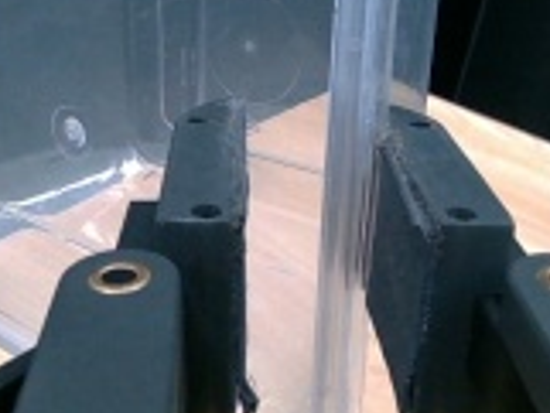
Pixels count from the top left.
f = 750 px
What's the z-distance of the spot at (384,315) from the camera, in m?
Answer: 0.089
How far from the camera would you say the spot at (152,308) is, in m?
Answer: 0.064
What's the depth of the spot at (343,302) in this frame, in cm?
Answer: 9.5
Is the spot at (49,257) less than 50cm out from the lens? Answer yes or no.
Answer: Yes
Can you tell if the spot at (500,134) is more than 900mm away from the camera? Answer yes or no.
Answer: No
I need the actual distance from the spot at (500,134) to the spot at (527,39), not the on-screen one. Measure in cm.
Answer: 99.4
